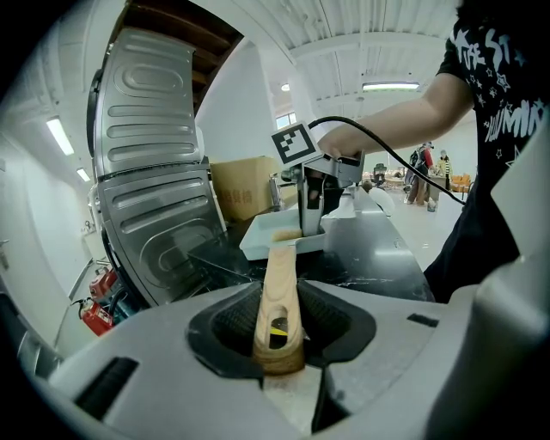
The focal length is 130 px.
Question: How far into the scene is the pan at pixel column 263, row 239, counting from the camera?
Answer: 32.4 cm.

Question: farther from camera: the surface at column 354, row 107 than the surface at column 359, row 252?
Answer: Yep.

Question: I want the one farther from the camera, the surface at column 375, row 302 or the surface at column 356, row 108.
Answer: The surface at column 356, row 108.

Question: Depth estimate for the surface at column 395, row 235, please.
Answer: 21.2 cm.

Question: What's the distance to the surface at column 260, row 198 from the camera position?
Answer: 75.8 cm.

